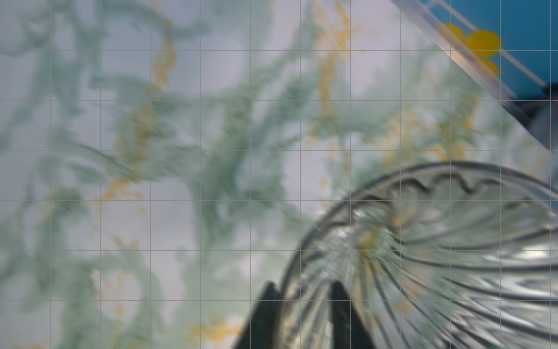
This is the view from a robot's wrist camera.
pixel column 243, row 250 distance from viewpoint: 15 centimeters.
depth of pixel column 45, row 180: 14 centimeters.
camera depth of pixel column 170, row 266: 15 centimeters.
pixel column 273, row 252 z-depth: 15 centimeters.
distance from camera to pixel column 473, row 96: 14 centimeters.
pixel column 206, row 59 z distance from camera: 14 centimeters.
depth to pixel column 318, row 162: 14 centimeters.
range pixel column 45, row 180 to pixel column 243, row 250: 12 centimeters.
